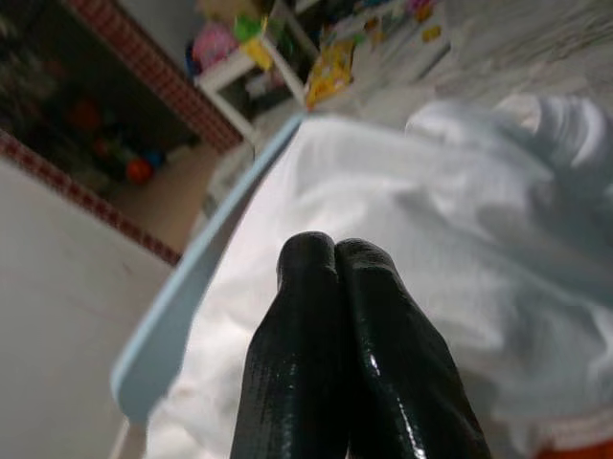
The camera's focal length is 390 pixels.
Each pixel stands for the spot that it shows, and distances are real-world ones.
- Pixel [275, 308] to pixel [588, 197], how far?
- 22.1 cm
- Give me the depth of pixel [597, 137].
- 23.1 cm
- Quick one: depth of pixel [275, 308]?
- 6.8 cm
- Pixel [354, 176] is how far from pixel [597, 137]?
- 15.8 cm
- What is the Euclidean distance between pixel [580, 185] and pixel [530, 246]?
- 8.1 cm
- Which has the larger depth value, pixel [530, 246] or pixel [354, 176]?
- pixel [354, 176]
